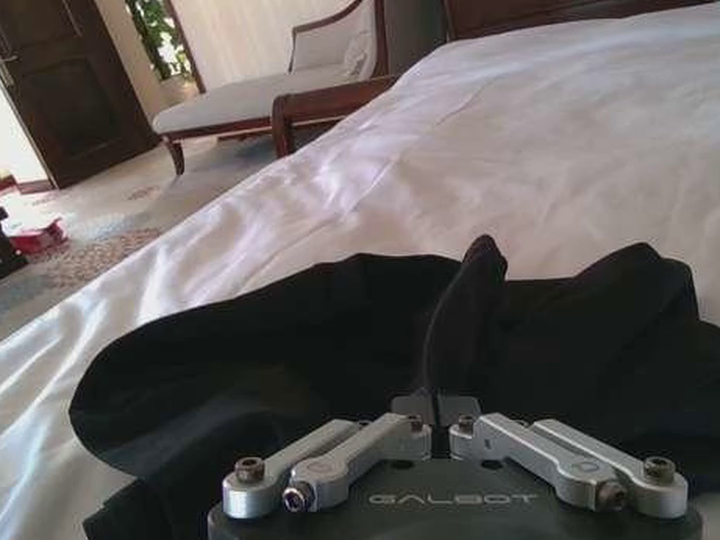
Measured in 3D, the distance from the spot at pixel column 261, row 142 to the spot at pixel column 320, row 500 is 160.0 in.
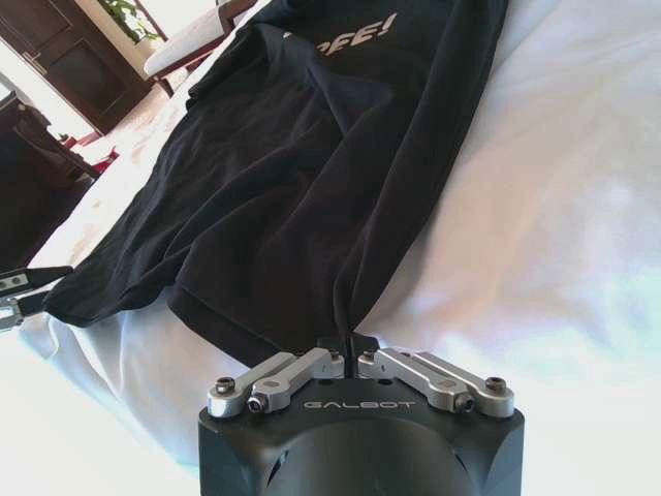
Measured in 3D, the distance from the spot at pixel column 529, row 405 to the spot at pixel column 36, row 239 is 141.9 in.
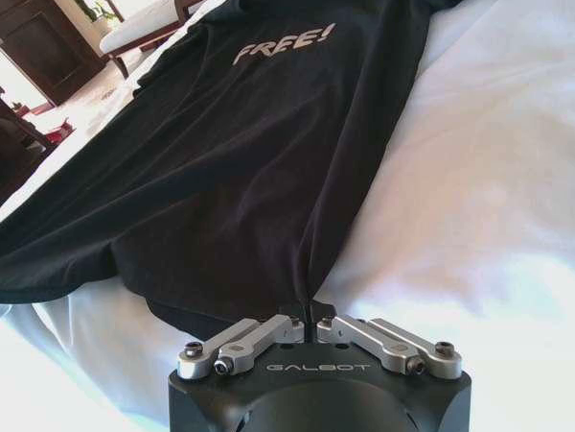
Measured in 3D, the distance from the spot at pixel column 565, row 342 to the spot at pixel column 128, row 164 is 18.3 in.
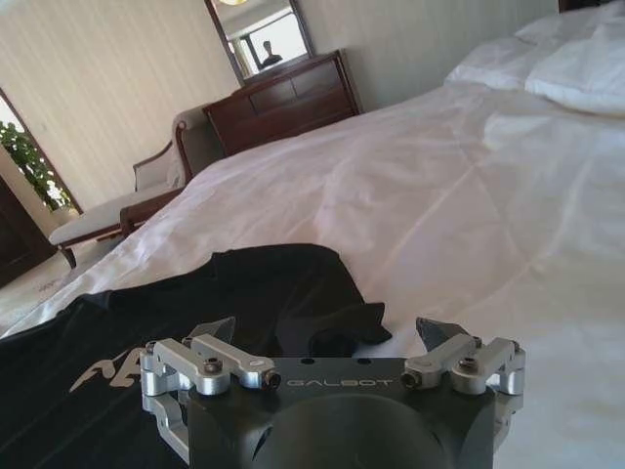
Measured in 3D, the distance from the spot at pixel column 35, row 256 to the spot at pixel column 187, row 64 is 116.9 in.
